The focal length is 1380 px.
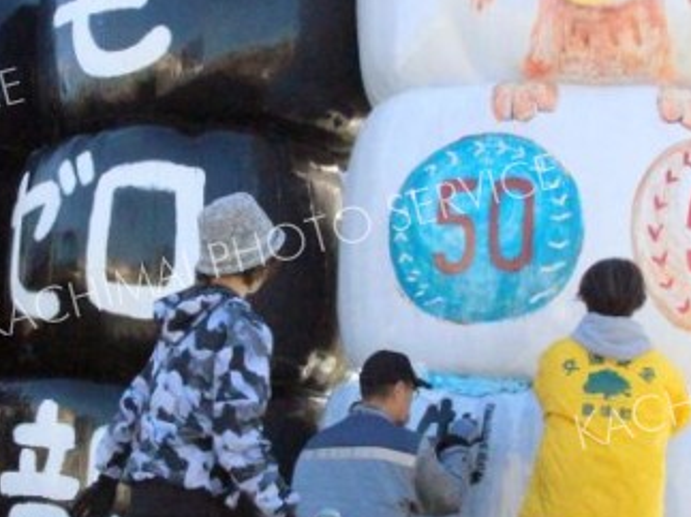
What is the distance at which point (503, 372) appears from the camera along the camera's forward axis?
3.48m

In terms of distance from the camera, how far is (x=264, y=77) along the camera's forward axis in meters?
3.92

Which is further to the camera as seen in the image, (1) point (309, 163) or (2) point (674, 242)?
(1) point (309, 163)

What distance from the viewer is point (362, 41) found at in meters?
3.93

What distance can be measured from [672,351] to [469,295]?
509 mm

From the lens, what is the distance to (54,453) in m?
3.85

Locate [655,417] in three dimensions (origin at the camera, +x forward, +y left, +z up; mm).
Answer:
(2932, -650, -335)

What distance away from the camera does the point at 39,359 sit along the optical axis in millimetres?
4054

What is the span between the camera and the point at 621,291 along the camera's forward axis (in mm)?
2963

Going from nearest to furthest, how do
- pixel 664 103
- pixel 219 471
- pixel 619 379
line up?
pixel 219 471
pixel 619 379
pixel 664 103

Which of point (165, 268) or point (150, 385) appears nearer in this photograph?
point (150, 385)

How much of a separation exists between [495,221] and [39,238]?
1.36 m

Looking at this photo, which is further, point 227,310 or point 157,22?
point 157,22

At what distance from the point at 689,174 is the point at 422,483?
1057mm

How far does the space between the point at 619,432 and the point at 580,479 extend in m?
0.13

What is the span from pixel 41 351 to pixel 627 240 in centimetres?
173

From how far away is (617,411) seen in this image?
2.91 meters

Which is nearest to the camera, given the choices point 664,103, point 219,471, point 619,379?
point 219,471

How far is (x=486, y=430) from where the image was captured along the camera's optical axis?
336 centimetres

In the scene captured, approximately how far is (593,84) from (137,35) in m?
1.29

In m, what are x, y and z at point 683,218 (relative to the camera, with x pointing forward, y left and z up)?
(3.42, -0.82, 0.10)

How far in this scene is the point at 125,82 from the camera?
13.0ft

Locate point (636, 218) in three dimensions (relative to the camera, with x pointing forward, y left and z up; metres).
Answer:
(3.41, -0.71, 0.10)
